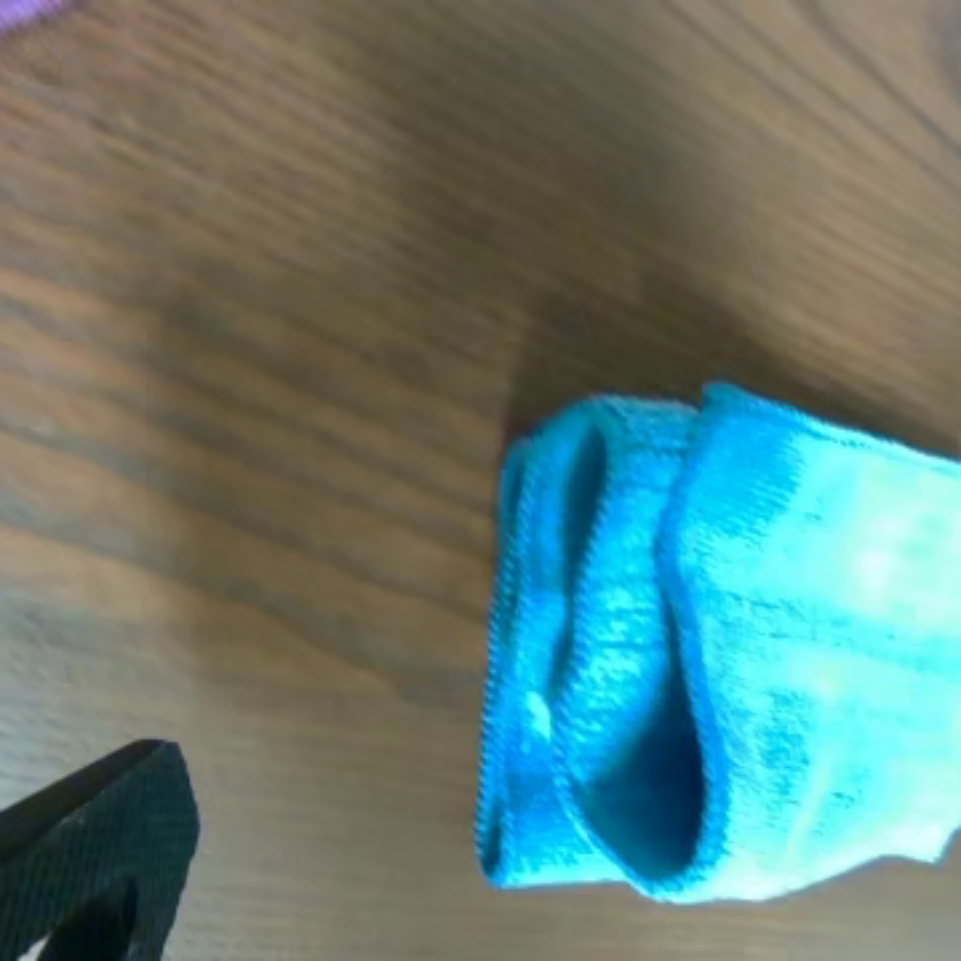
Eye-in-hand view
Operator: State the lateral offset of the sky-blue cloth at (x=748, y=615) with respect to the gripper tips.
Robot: It comes to 3.9 centimeters right.
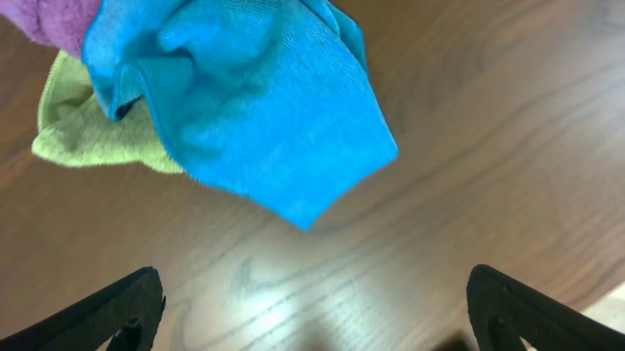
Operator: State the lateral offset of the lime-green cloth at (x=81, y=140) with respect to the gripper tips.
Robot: It comes to 16.0 centimeters left.
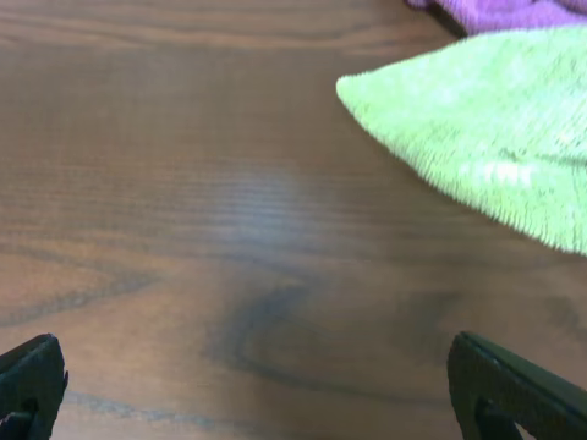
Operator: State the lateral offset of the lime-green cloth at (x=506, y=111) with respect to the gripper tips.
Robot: It comes to 14.2 centimeters right.
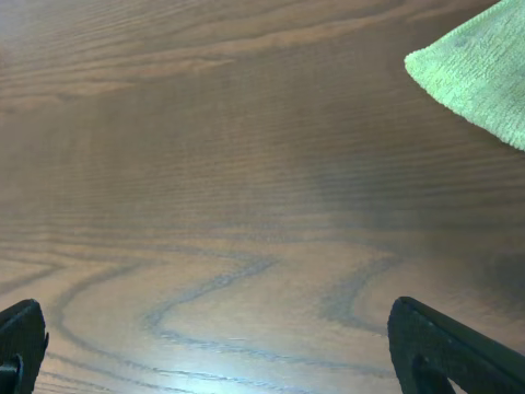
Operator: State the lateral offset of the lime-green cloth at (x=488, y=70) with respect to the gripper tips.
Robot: It comes to 17.3 centimeters right.
